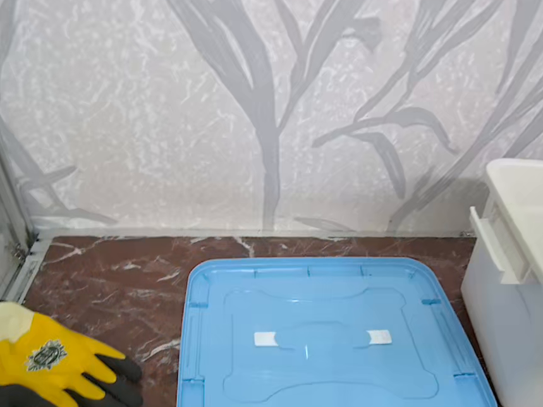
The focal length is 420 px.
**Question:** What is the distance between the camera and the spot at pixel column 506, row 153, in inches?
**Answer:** 26.1 in

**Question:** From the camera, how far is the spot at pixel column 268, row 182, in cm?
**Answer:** 65.9 cm

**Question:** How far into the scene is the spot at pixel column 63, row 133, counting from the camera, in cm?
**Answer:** 59.1 cm

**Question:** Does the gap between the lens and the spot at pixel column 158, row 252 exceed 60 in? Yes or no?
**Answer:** No

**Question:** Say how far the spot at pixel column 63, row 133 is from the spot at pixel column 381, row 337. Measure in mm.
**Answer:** 494 mm

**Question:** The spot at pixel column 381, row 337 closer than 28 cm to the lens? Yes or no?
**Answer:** No

